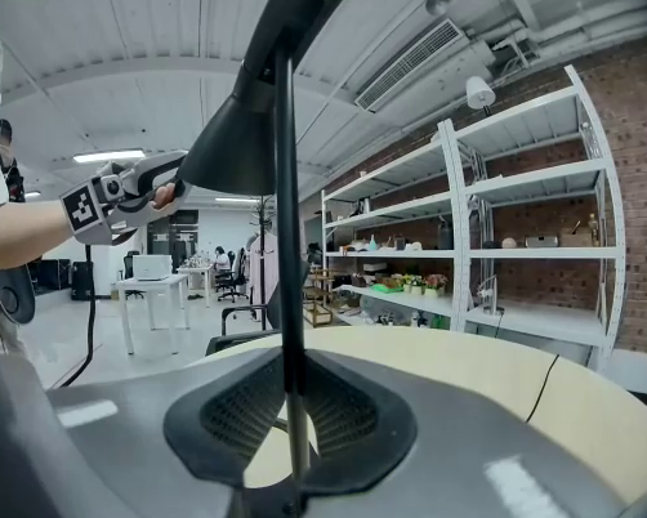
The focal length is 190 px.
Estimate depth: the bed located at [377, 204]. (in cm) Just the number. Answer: Can't see any bed
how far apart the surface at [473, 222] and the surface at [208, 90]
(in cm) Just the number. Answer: 298
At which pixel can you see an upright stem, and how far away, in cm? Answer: [289, 190], 9cm
